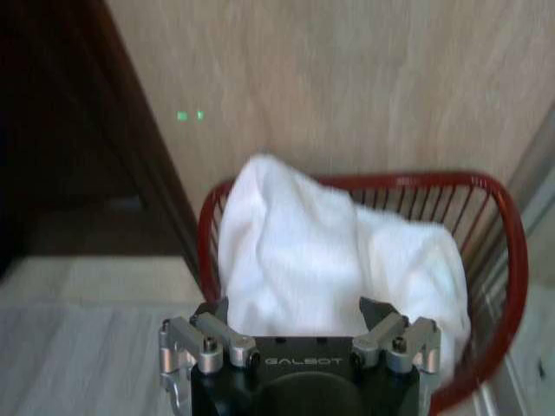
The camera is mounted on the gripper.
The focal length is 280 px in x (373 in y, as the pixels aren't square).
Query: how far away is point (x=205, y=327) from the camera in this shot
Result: 145 mm.
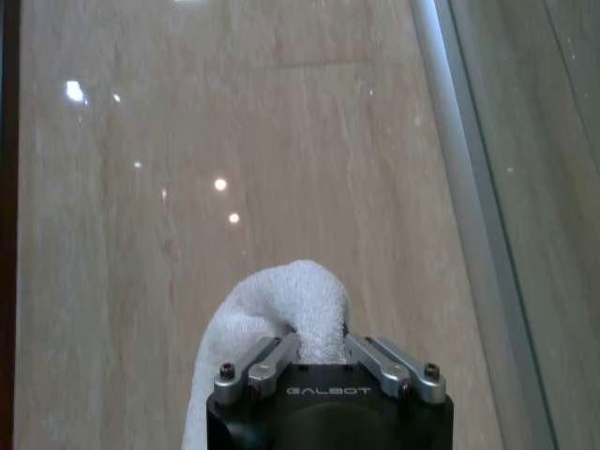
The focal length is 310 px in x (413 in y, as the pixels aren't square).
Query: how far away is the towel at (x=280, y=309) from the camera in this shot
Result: 204 mm.
